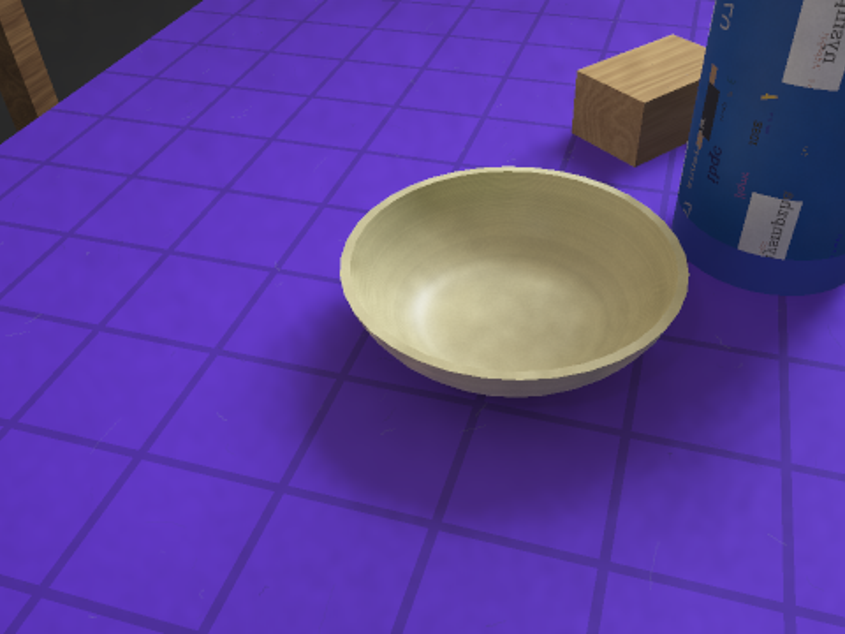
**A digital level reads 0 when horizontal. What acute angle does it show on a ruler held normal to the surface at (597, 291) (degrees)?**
Around 62 deg.

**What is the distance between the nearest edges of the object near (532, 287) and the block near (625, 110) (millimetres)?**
Around 61mm.

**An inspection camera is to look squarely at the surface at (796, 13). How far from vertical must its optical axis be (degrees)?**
Around 90 deg.

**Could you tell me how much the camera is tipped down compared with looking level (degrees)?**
Around 41 deg.

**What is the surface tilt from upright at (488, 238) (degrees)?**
Around 49 deg.

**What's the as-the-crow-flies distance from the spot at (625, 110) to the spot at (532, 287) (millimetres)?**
Around 101mm.

